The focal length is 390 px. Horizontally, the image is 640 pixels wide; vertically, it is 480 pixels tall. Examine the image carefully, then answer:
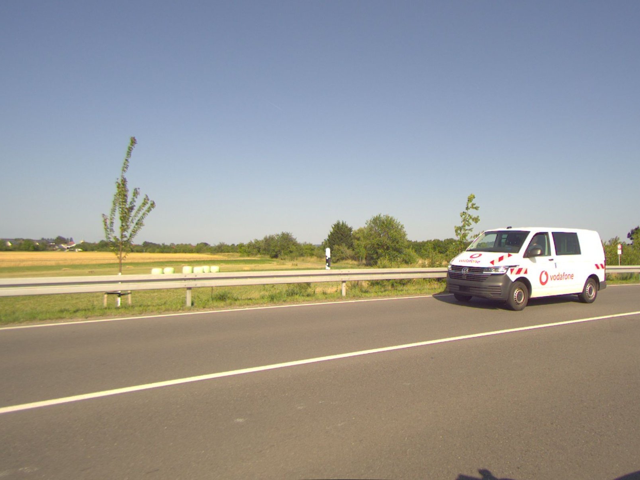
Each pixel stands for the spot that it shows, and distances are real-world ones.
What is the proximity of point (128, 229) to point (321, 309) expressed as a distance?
7.24 meters

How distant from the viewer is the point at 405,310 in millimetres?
8225

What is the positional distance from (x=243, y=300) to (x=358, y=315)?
9.74ft

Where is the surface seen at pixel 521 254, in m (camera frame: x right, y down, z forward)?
(5.00, 0.34, 9.43)

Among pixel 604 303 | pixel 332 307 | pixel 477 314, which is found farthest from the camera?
pixel 604 303

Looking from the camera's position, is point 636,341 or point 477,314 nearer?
point 636,341

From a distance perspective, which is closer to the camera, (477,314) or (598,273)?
(477,314)

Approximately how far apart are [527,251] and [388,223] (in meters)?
65.6

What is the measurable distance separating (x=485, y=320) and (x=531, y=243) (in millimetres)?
4851

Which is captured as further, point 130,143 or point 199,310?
point 130,143

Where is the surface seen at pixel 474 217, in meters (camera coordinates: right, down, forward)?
(7.70, -1.09, 19.11)

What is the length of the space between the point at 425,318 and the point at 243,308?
12.5 ft

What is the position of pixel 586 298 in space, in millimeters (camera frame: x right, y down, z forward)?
(7476, 1566, 10540)

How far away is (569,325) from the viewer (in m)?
6.97

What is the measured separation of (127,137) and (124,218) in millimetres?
2413

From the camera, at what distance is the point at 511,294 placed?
10775 millimetres

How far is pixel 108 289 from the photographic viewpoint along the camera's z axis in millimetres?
8178

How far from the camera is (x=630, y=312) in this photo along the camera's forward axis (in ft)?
27.1

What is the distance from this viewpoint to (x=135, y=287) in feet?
27.6

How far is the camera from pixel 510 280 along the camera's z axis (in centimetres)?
911

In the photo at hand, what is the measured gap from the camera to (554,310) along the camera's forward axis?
8450 millimetres

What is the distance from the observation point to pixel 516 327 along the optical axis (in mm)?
6763

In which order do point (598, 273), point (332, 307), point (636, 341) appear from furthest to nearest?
point (598, 273) → point (332, 307) → point (636, 341)
